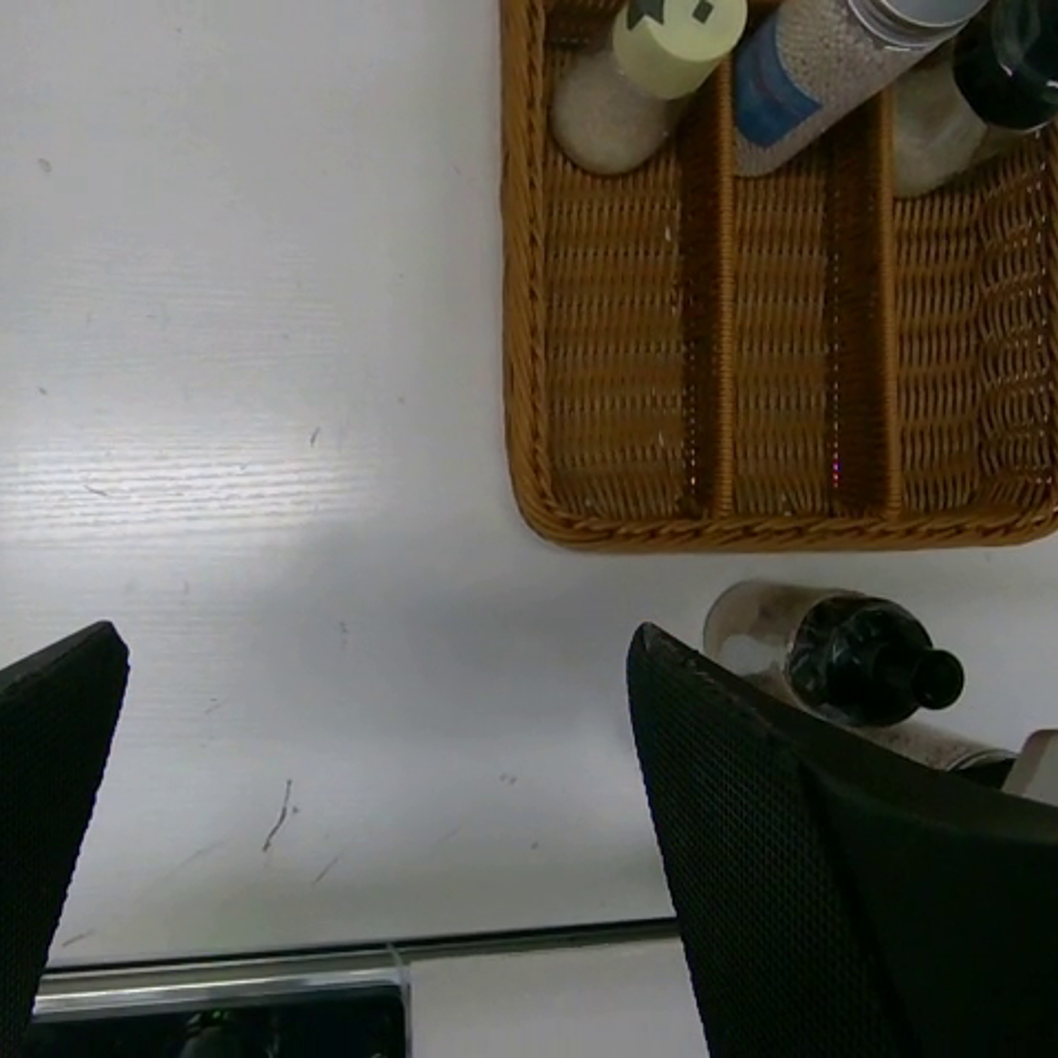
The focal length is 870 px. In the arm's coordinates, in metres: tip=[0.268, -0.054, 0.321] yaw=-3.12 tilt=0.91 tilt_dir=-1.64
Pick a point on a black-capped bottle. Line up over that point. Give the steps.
Black-capped bottle: pixel (849, 655)
Spot straight below the gripper: (328, 582)
Error right in the image ~ 0.223 m
Error up in the image ~ -0.029 m
Image right, in the arm's axes = (cos(yaw), sin(yaw)) = (cos(-3.12), sin(-3.12)) = (-1.000, -0.022)
Image up, in the arm's axes = (-sin(yaw), cos(yaw)) = (0.022, -1.000)
Move = error right * image right + error up * image up = 0.223 * (-1.000, -0.022) + (-0.029) * (0.022, -1.000) = (-0.224, 0.024) m
Target = tip + move = (0.268, -0.054) + (-0.224, 0.024) = (0.044, -0.030) m
Length of the move = sqrt((-0.224)**2 + 0.024**2) = 0.225 m
Lined up already (within 0.02 m)? 0.225 >= 0.02, so no
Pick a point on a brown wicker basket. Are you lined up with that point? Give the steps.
Brown wicker basket: pixel (794, 358)
Spot straight below the gripper: (328, 582)
Error right in the image ~ 0.256 m
Error up in the image ~ 0.124 m
Image right, in the arm's axes = (cos(yaw), sin(yaw)) = (cos(-3.12), sin(-3.12)) = (-1.000, -0.022)
Image up, in the arm's axes = (-sin(yaw), cos(yaw)) = (0.022, -1.000)
Move = error right * image right + error up * image up = 0.256 * (-1.000, -0.022) + 0.124 * (0.022, -1.000) = (-0.253, -0.130) m
Target = tip + move = (0.268, -0.054) + (-0.253, -0.130) = (0.015, -0.184) m
Length of the move = sqrt((-0.253)**2 + (-0.130)**2) = 0.284 m
Lined up (within 0.02 m)? 0.284 >= 0.02, so no
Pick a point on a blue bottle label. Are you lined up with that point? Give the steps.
Blue bottle label: pixel (770, 104)
Spot straight below the gripper: (328, 582)
Error right in the image ~ 0.204 m
Error up in the image ~ 0.227 m
Image right, in the arm's axes = (cos(yaw), sin(yaw)) = (cos(-3.12), sin(-3.12)) = (-1.000, -0.022)
Image up, in the arm's axes = (-sin(yaw), cos(yaw)) = (0.022, -1.000)
Move = error right * image right + error up * image up = 0.204 * (-1.000, -0.022) + 0.227 * (0.022, -1.000) = (-0.199, -0.231) m
Target = tip + move = (0.268, -0.054) + (-0.199, -0.231) = (0.069, -0.285) m
Length of the move = sqrt((-0.199)**2 + (-0.231)**2) = 0.305 m
Lined up (within 0.02 m)? 0.305 >= 0.02, so no
